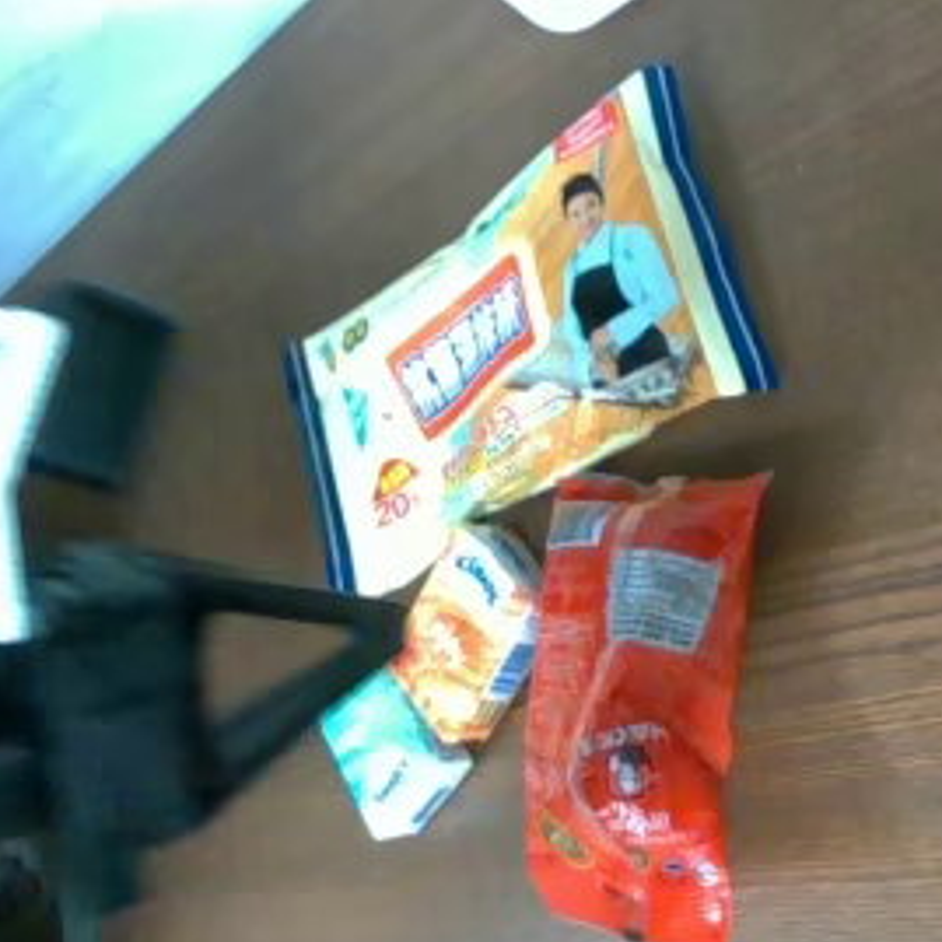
1. How much does the orange pack at (649, 565) measure along its longest side (inches)? Leave out the unit.
6
2. Find the depth of the orange pack at (649, 565). [inches] Leave out the unit.
15
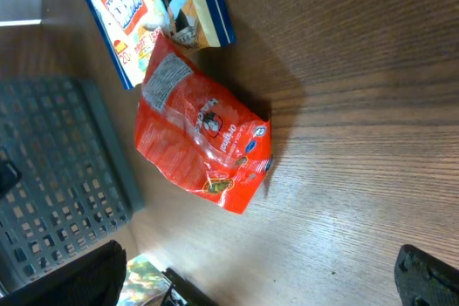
3. Find the depth of the packet at (133, 19). [inches] Leave out the unit.
11
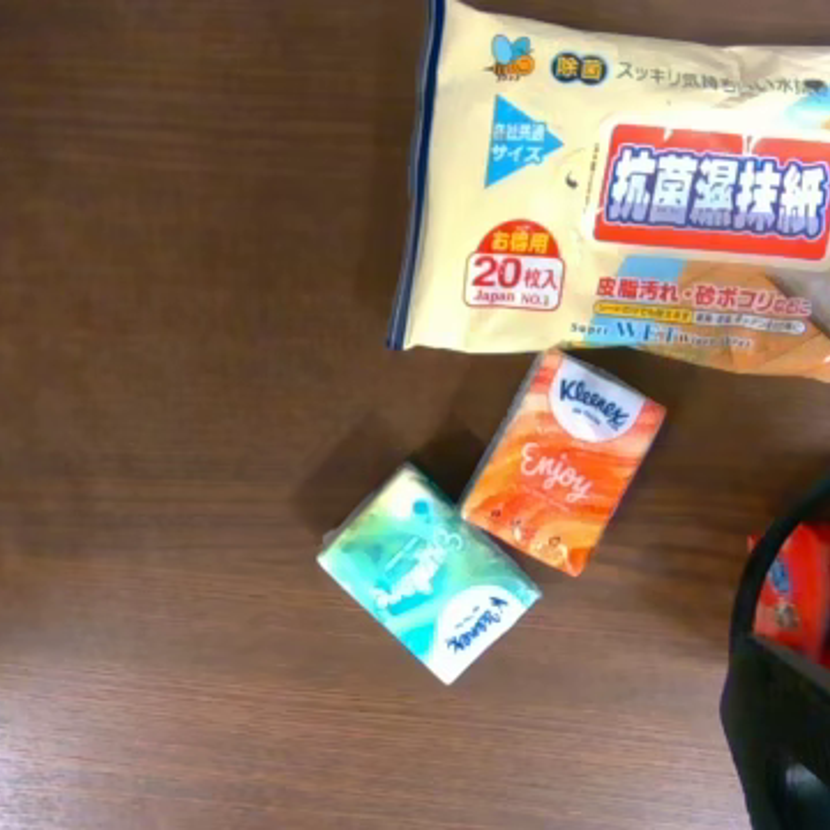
4. Find the depth of the orange pack at (572, 441). [inches] Leave out the unit.
11
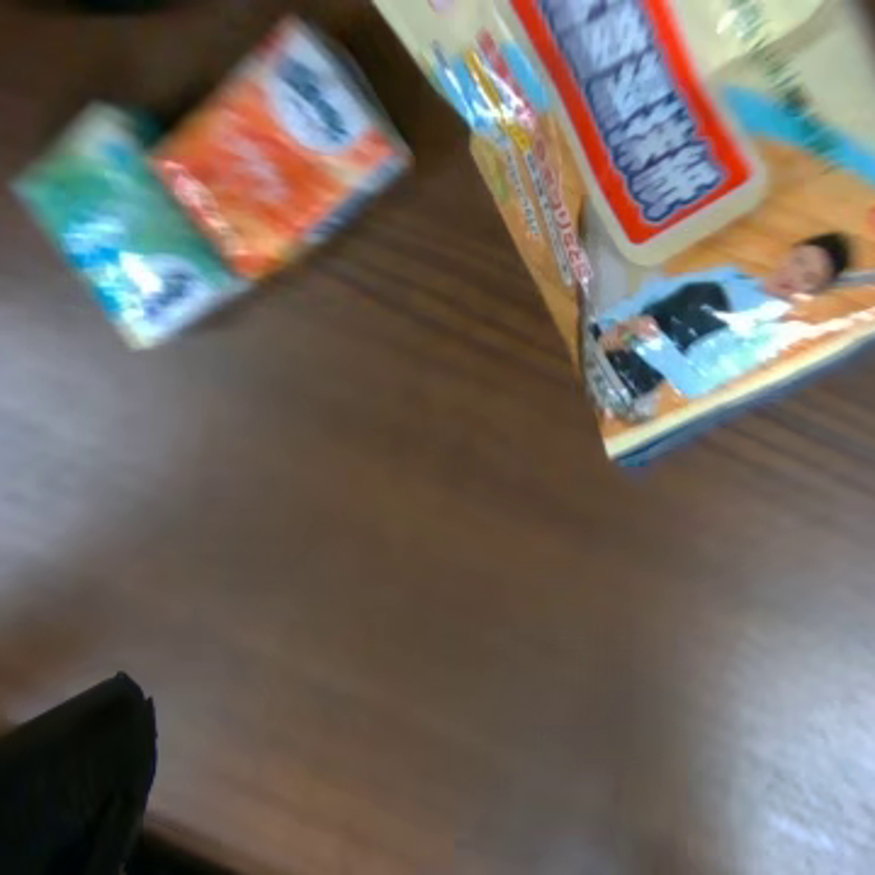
5. Find the depth of the packet at (718, 193). [inches] Leave out the unit.
10
